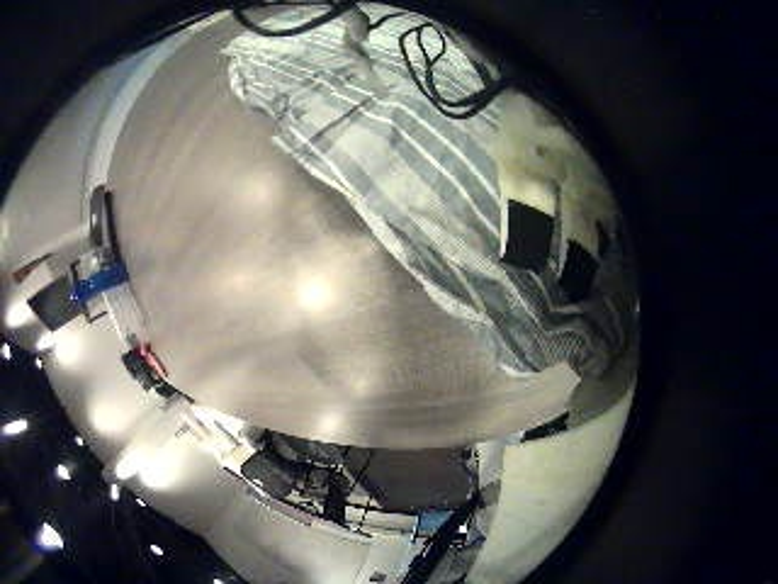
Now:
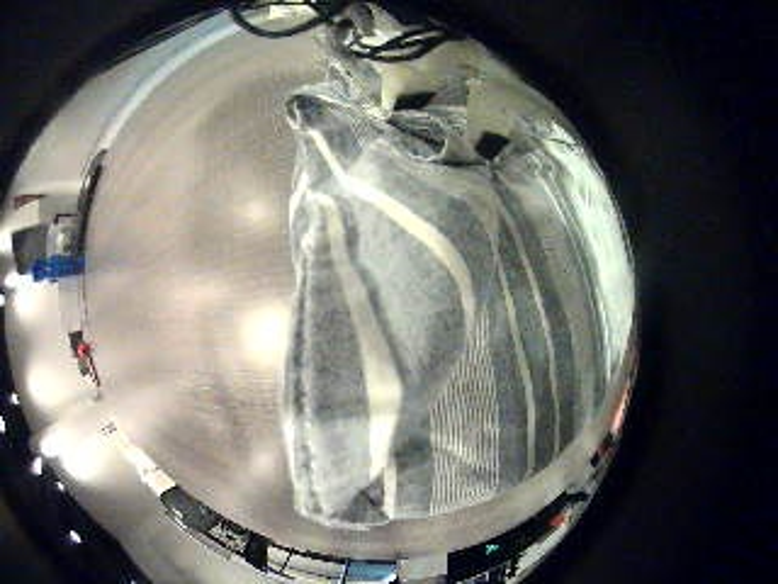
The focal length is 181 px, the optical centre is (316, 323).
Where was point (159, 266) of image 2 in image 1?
[235, 189]
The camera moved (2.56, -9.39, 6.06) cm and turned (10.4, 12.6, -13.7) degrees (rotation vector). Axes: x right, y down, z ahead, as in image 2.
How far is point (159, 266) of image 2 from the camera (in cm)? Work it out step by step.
Match in image 1: (235, 189)
Lens distortion: too large to triangulate
Estimated depth ≈ 10.3 cm
